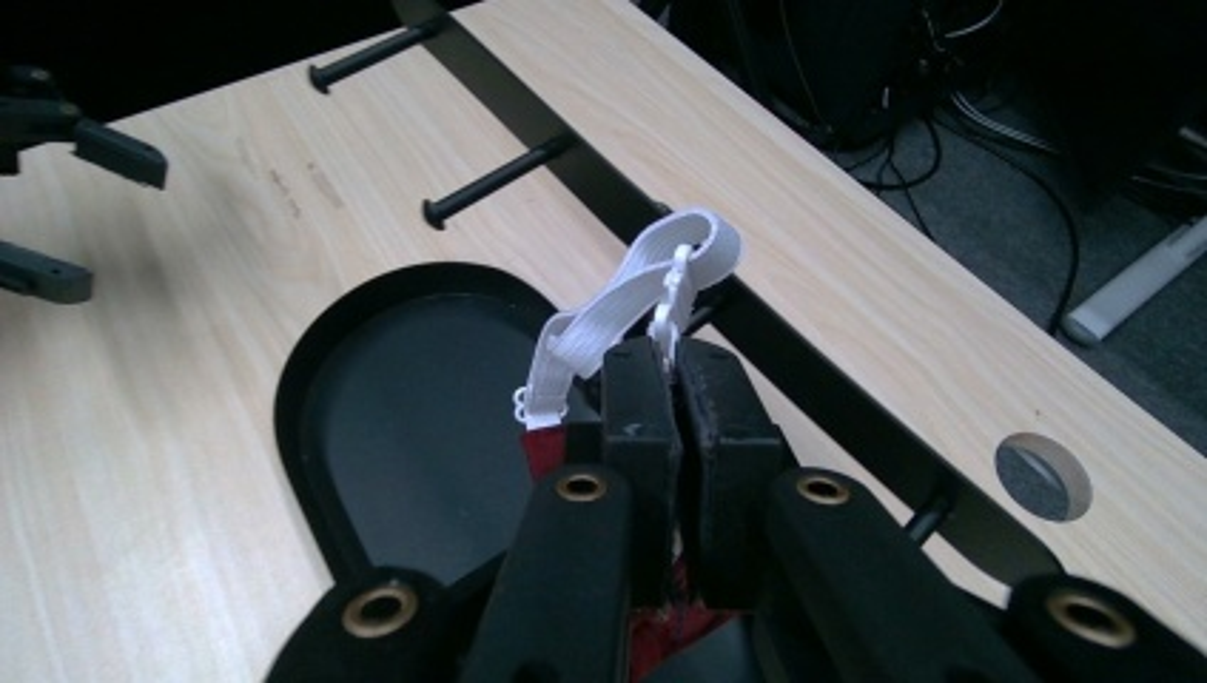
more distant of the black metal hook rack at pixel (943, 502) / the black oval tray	the black oval tray
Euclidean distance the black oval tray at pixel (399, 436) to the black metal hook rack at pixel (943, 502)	0.264 metres
